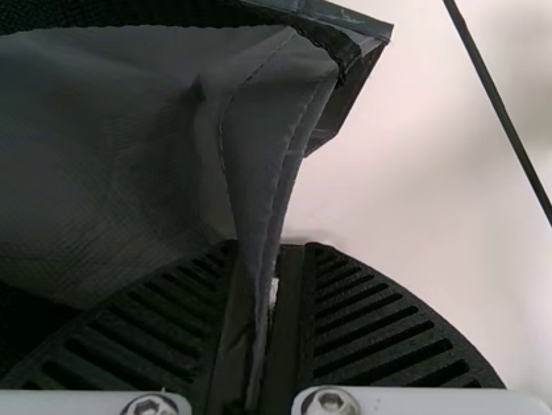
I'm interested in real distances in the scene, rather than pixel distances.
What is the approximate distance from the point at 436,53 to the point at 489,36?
0.096m

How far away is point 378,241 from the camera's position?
43.4cm

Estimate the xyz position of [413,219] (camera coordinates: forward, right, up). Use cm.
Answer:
(45.5, 12.3, -1.1)

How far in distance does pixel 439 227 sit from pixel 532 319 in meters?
0.141

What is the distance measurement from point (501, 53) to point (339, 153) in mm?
275

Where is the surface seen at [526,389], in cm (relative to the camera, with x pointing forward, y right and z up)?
(46.7, 23.6, -17.2)

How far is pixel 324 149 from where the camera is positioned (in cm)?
43.3

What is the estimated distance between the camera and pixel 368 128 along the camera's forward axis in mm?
459

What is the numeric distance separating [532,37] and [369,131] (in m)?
0.305

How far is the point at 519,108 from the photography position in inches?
22.11

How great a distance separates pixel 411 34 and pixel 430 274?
244 mm

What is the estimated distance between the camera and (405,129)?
1.566ft

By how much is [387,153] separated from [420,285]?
121mm

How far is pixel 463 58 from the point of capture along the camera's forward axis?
53.9 cm

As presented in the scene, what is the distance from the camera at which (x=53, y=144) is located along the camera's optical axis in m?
0.254

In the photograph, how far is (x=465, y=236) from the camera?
1.568 ft

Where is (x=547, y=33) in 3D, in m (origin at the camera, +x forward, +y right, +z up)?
(0.623, 0.341, 0.219)

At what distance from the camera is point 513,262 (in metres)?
0.497
